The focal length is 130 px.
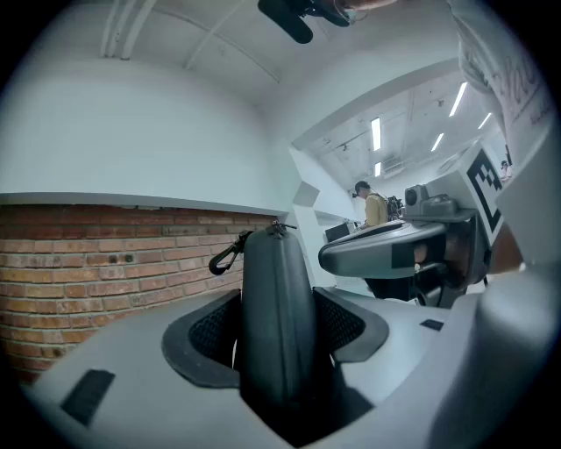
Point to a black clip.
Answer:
(226, 255)

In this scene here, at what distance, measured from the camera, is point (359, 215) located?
4457 millimetres

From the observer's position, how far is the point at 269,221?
1.135m

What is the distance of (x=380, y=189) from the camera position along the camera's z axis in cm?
424.0
